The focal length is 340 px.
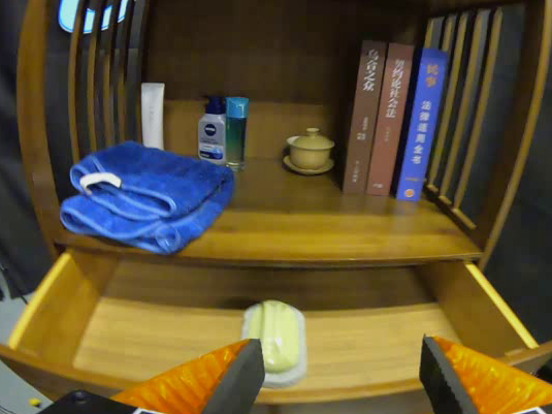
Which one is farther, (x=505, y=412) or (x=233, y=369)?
(x=233, y=369)

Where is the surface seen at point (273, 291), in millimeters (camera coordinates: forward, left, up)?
(448, 6, -131)

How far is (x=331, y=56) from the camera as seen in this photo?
0.552 meters

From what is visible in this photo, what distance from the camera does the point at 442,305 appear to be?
0.395 m

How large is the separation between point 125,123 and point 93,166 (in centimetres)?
19.0

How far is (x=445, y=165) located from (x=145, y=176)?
42.3 cm

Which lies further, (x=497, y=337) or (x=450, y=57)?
(x=450, y=57)

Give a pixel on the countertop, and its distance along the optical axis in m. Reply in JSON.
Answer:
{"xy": [319, 224], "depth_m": 0.418}

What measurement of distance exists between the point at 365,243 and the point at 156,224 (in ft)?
0.773

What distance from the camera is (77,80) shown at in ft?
1.137

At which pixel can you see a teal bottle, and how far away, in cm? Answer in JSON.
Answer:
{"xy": [237, 130], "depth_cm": 54.7}

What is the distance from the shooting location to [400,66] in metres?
0.411

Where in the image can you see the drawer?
(60, 311)

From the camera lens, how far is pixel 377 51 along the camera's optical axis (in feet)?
1.322

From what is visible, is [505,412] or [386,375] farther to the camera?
[386,375]

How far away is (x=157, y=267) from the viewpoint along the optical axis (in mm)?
488

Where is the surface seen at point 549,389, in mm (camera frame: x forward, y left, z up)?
(65, -82, -70)

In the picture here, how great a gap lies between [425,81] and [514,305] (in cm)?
87.0

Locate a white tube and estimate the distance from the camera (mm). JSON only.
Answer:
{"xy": [153, 115], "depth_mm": 534}

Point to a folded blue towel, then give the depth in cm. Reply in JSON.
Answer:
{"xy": [145, 193], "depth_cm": 36.1}

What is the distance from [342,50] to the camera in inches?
21.44

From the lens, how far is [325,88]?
582 millimetres

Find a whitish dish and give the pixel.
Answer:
(277, 340)
